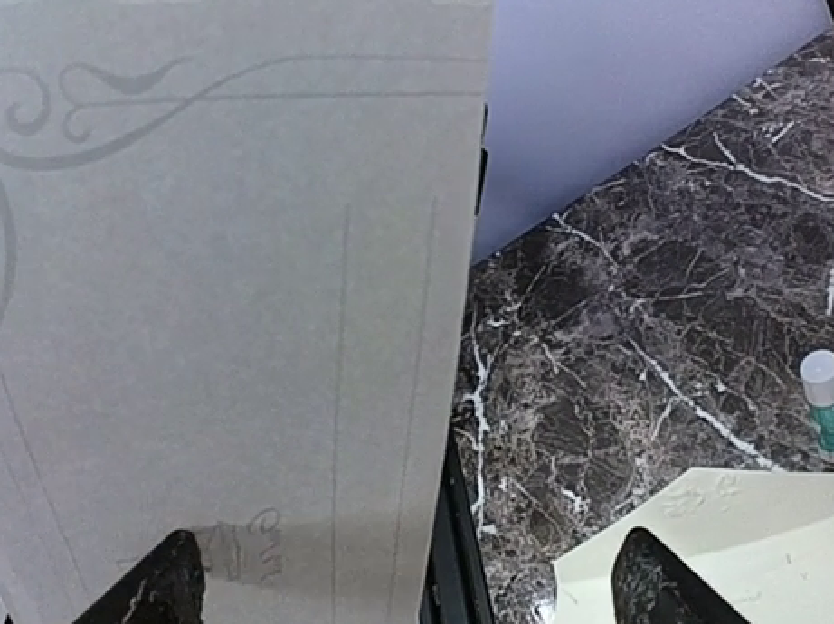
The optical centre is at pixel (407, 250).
<question>How would the fingertips need to move, in centimeters along the camera axes x right, y down, z forward, to reach the bottle? Give x, y, z.</question>
<answer>(22.1, 1.7, 18.0)</answer>
